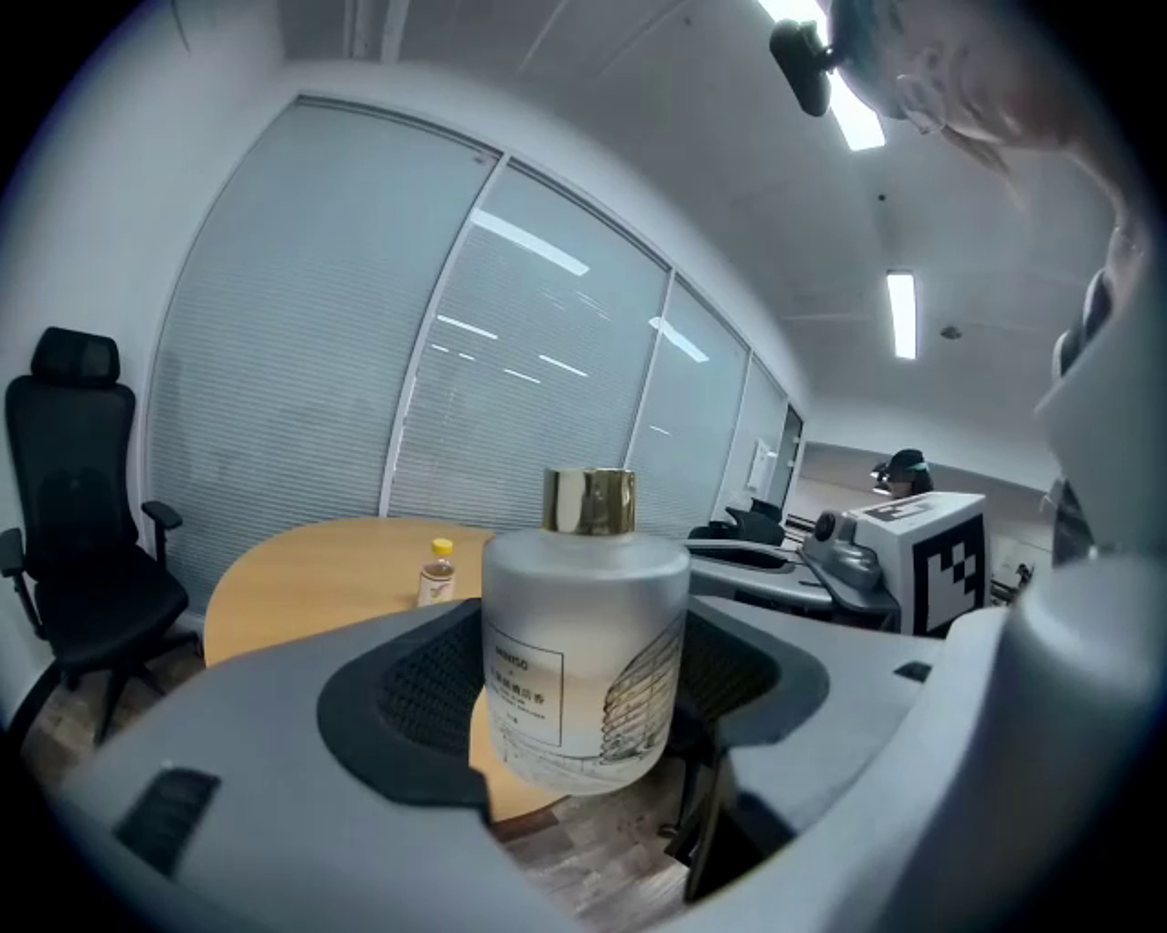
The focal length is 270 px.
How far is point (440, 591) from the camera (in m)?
0.482
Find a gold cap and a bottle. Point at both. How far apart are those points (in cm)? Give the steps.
Gold cap: pixel (580, 500), depth ≈ 7.1 cm
Bottle: pixel (586, 600), depth ≈ 5.9 cm
Difference in the image plane ≈ 2.2 cm
Depth difference = 7.1 − 5.9 = 1.2 cm
Distance = √(difference in the image plane² + depth difference²) = √(2.2² + 1.2²) = 2.5 cm
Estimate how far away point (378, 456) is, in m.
0.882
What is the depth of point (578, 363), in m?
1.247
